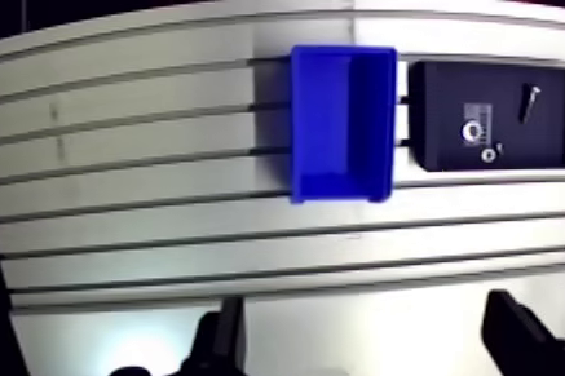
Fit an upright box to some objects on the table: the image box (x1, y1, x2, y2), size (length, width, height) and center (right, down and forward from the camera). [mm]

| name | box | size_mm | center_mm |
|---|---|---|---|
| blue plastic bin | [291, 45, 397, 203] | [162, 104, 75] | [59, -68, 518] |

